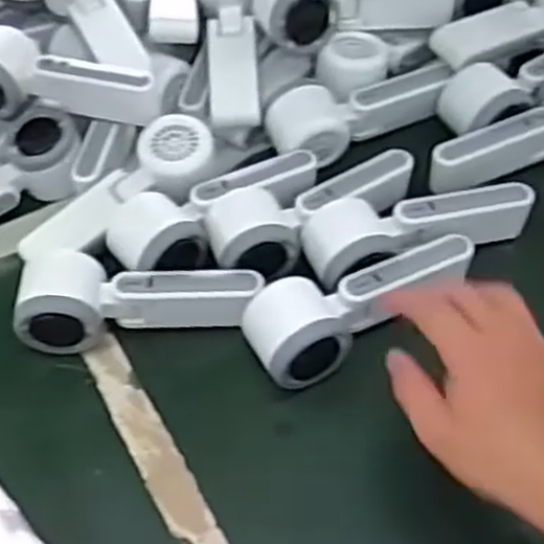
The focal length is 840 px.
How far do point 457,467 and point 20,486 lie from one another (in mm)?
272

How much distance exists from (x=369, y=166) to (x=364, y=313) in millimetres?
117

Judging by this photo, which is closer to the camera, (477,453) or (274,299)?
(477,453)

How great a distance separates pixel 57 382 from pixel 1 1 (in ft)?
1.294

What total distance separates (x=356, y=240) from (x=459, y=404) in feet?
0.579

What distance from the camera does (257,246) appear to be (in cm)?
59.0

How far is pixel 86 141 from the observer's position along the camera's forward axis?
2.151 ft

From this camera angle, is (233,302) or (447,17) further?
(447,17)

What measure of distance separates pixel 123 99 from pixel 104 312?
0.620ft

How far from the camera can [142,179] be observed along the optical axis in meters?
0.630

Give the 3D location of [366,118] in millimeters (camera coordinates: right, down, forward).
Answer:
(75, -123, 676)

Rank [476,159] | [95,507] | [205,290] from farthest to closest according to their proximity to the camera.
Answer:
[476,159] → [205,290] → [95,507]

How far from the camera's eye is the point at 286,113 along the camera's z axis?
660 mm

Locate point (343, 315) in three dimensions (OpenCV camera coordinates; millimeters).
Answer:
(47, 29, 560)

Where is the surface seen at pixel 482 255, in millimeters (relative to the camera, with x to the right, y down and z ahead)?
(157, -12, 637)

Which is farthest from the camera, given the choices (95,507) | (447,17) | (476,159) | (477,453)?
(447,17)

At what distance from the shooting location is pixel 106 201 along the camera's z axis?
2.027 ft

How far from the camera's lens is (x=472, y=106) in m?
0.665

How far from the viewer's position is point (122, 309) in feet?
1.853

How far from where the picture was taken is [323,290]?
22.88 inches

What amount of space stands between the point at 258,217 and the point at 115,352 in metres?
0.141

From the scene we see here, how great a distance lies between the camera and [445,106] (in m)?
0.682

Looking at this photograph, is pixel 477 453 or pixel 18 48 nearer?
pixel 477 453
